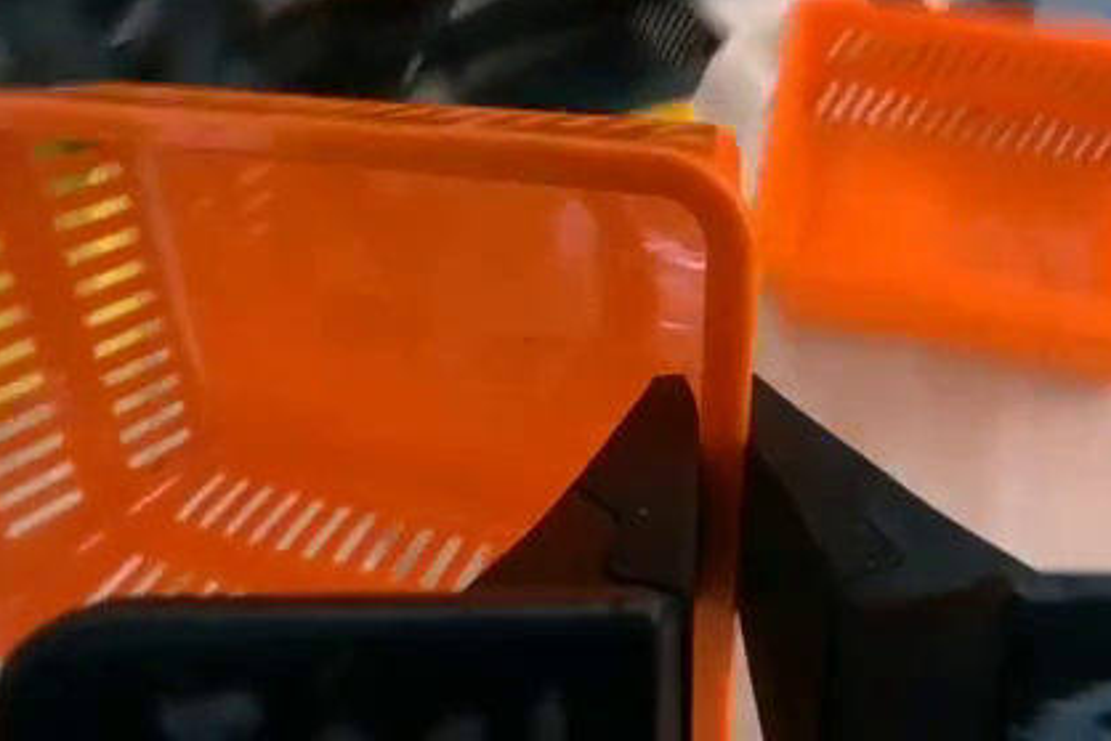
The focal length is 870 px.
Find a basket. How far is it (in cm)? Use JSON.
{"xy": [1013, 205], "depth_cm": 33.3}
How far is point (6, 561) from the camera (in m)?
0.154
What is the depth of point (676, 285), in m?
0.150
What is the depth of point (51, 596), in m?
0.158
